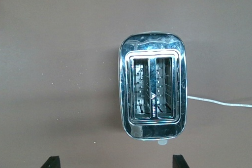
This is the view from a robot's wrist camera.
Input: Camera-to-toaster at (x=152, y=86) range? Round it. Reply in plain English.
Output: The depth is 17in.
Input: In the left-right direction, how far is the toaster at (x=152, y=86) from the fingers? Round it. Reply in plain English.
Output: I'd say 3in to the right.
